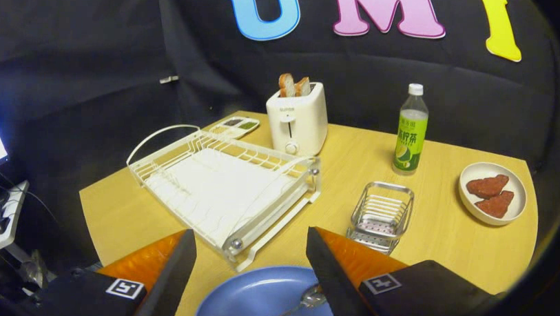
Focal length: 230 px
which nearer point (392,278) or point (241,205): Point (392,278)
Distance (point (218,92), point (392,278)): 1.059 metres
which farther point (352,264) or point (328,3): Point (328,3)
